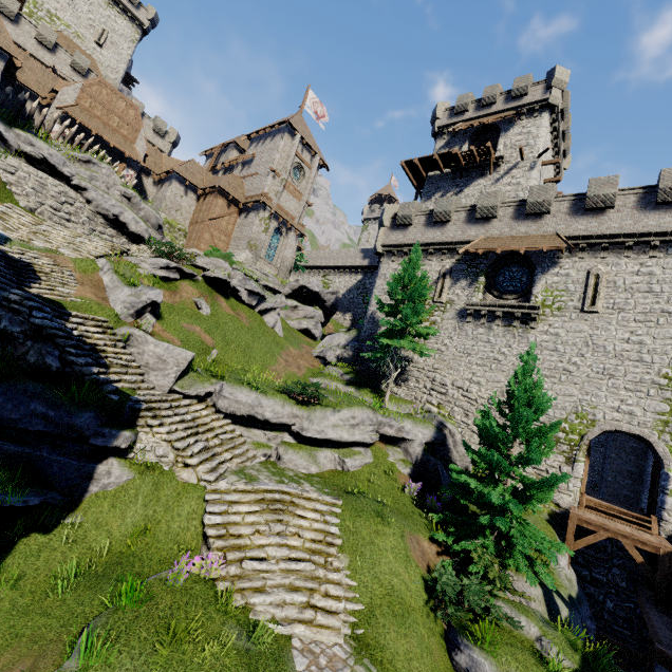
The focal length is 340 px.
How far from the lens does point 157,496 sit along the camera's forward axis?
9261 mm

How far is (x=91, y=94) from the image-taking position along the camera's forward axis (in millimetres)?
26568

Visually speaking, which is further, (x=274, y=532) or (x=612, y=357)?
(x=612, y=357)

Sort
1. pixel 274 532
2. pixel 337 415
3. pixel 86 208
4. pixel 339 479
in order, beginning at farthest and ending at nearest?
pixel 86 208 > pixel 337 415 > pixel 339 479 > pixel 274 532

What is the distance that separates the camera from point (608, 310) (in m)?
17.9

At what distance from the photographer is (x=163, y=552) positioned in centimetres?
825

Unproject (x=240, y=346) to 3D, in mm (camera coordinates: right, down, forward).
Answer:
(-5596, 586, 19695)

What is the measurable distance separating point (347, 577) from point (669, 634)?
9.96 m

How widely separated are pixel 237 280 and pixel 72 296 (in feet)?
35.8

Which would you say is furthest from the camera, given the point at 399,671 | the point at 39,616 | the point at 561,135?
the point at 561,135

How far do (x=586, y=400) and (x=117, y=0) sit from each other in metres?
66.6

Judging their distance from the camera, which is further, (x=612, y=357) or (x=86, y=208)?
(x=86, y=208)

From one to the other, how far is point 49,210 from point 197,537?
785 inches

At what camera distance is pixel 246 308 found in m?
24.2

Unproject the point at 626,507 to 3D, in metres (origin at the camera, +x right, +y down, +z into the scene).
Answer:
(14.44, 8.56, 16.85)

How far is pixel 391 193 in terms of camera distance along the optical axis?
77.4m

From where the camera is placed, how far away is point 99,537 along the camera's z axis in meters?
8.18

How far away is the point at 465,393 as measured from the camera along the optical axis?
2019 cm

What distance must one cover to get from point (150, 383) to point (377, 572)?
9878 mm

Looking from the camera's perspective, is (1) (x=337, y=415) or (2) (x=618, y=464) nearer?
(1) (x=337, y=415)

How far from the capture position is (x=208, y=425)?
41.4 feet

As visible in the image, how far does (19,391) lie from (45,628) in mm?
5157

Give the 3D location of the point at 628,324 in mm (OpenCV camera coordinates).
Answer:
(14844, -564, 17223)
